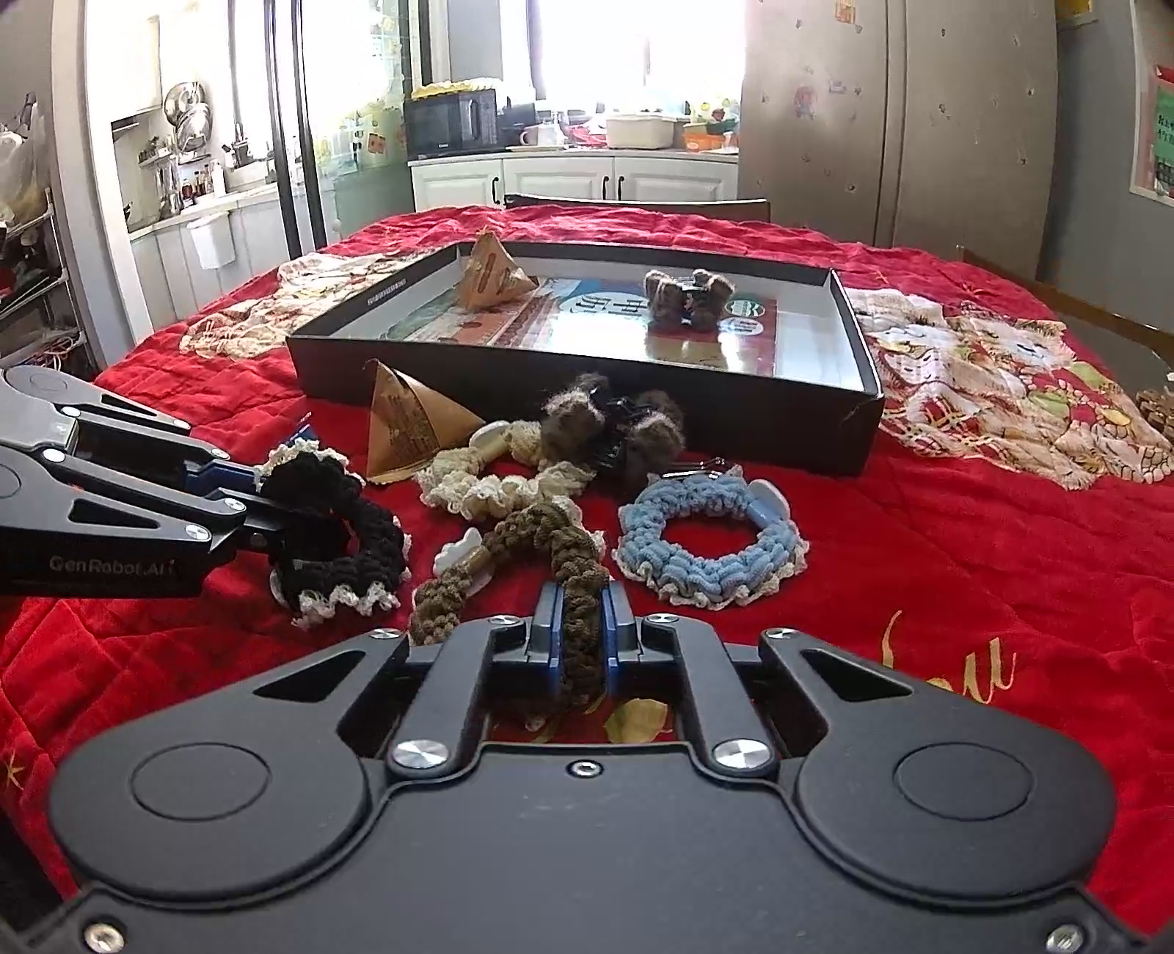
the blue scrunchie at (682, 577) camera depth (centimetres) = 17.4
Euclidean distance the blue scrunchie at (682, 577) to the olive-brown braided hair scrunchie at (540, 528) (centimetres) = 4.9
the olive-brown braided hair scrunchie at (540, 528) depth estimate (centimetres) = 17.2
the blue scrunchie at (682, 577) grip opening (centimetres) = 6.7
